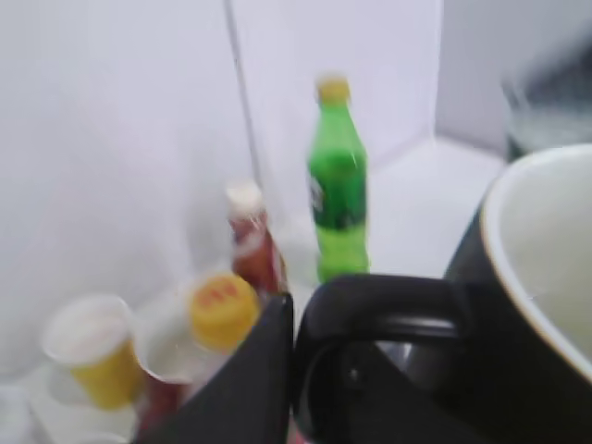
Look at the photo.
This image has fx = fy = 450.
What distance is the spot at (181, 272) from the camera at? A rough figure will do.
57 cm
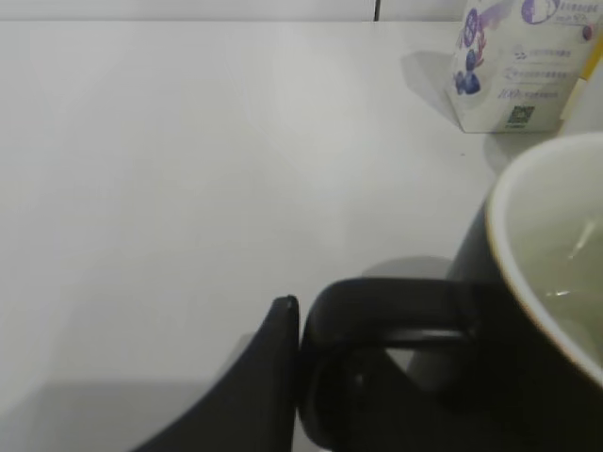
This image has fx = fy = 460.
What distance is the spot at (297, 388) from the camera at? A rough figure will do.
10 cm
